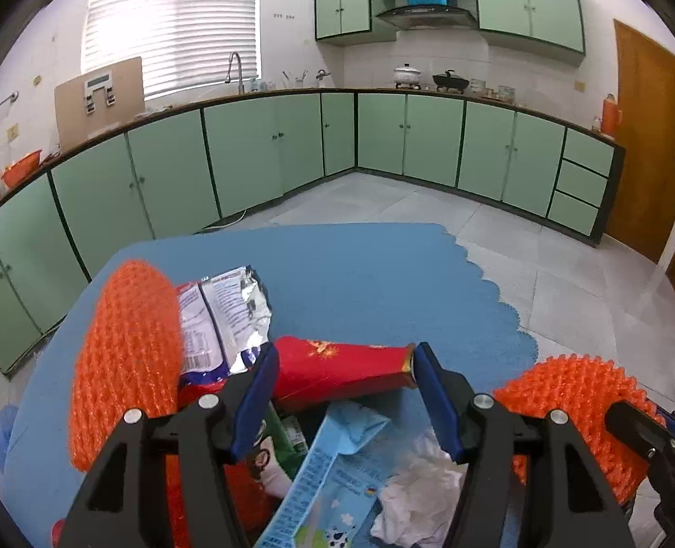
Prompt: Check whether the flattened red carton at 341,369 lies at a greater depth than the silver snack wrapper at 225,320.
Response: no

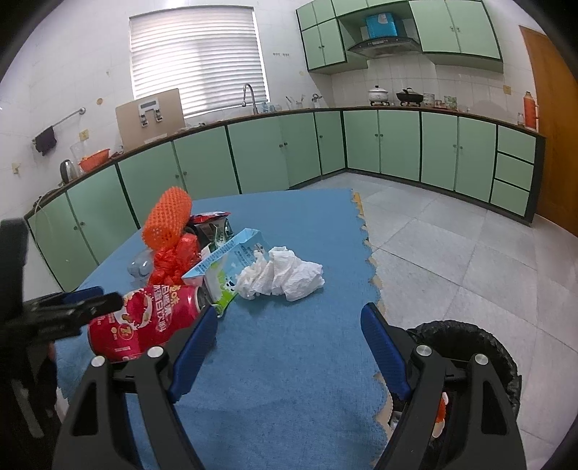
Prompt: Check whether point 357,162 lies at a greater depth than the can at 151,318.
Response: yes

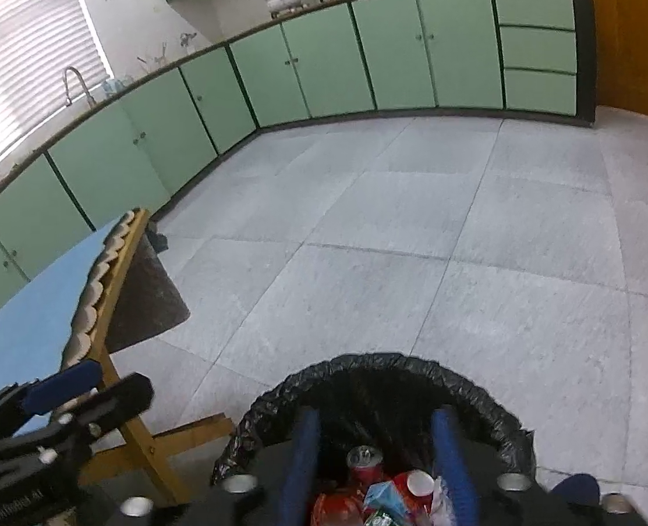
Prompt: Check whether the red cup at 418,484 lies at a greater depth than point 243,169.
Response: no

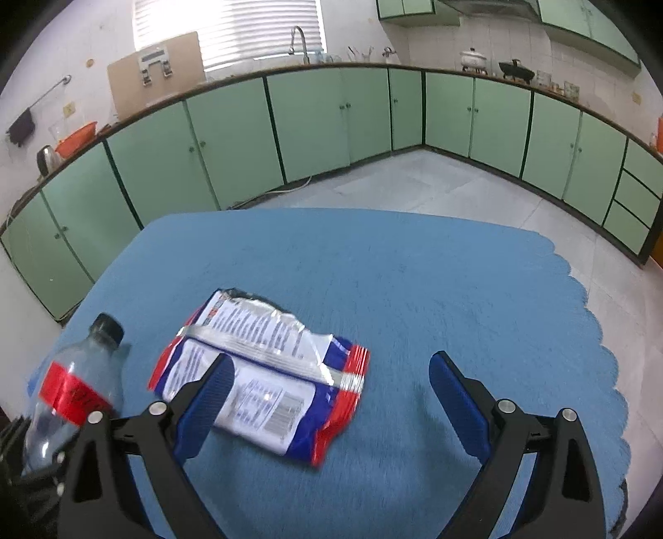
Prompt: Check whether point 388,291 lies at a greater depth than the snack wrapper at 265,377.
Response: yes

